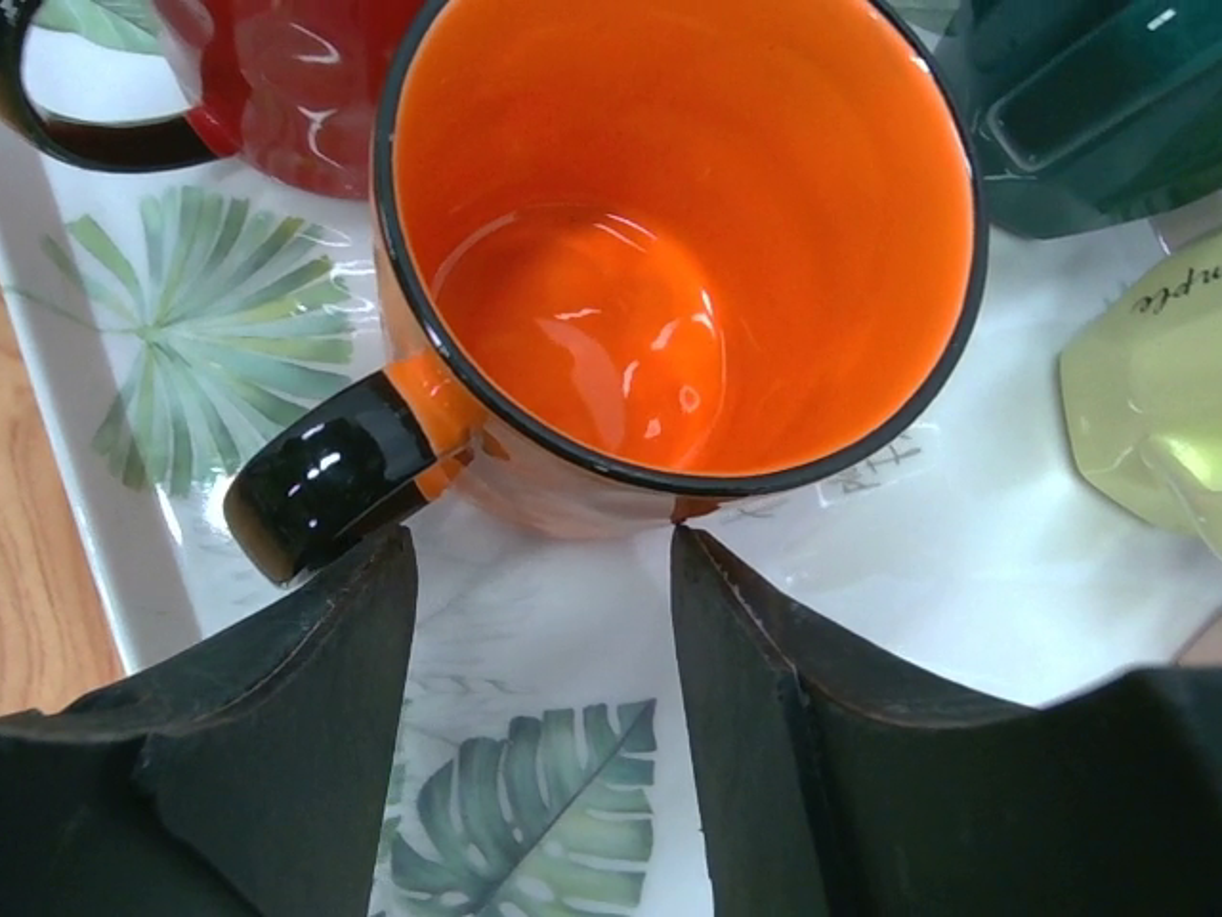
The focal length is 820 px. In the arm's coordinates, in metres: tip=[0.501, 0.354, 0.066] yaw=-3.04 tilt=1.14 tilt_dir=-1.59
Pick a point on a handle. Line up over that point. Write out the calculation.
Handle: pixel (365, 459)
Going straight down, the gripper lands at: (512, 553)
Gap right in the image ≈ -0.028 m
Gap up in the image ≈ 0.010 m
Image right, in the arm's axes = (cos(yaw), sin(yaw)) = (cos(-3.04), sin(-3.04)) = (-0.995, -0.101)
Image up, in the arm's axes = (-sin(yaw), cos(yaw)) = (0.101, -0.995)
Move = gap right × image right + gap up × image up = -0.028 × (-0.995, -0.101) + 0.010 × (0.101, -0.995) = (0.029, -0.007) m
Goal = tip + move = (0.501, 0.354) + (0.029, -0.007) = (0.530, 0.347) m
Length of the move = √(0.029² + (-0.007)²) = 0.030 m
Lined up before the move (within 0.02 m)? 0.030 ≥ 0.02, so no
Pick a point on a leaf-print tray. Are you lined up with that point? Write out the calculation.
Leaf-print tray: pixel (186, 276)
Going straight down, the gripper lands at: (512, 553)
Gap right in the image ≈ -0.068 m
Gap up in the image ≈ 0.063 m
Image right, in the arm's axes = (cos(yaw), sin(yaw)) = (cos(-3.04), sin(-3.04)) = (-0.995, -0.101)
Image up, in the arm's axes = (-sin(yaw), cos(yaw)) = (0.101, -0.995)
Move = gap right × image right + gap up × image up = -0.068 × (-0.995, -0.101) + 0.063 × (0.101, -0.995) = (0.074, -0.056) m
Goal = tip + move = (0.501, 0.354) + (0.074, -0.056) = (0.575, 0.298) m
Length of the move = √(0.074² + (-0.056)²) = 0.093 m
Lined up (within 0.02 m)? 0.093 ≥ 0.02, so no
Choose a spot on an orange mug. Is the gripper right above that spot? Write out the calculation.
Orange mug: pixel (680, 256)
Going straight down, the gripper lands at: (512, 553)
Gap right in the image ≈ 0.039 m
Gap up in the image ≈ 0.068 m
Image right, in the arm's axes = (cos(yaw), sin(yaw)) = (cos(-3.04), sin(-3.04)) = (-0.995, -0.101)
Image up, in the arm's axes = (-sin(yaw), cos(yaw)) = (0.101, -0.995)
Move = gap right × image right + gap up × image up = 0.039 × (-0.995, -0.101) + 0.068 × (0.101, -0.995) = (-0.032, -0.072) m
Goal = tip + move = (0.501, 0.354) + (-0.032, -0.072) = (0.469, 0.282) m
Length of the move = √((-0.032)² + (-0.072)²) = 0.079 m
Lined up (within 0.02 m)? 0.079 ≥ 0.02, so no
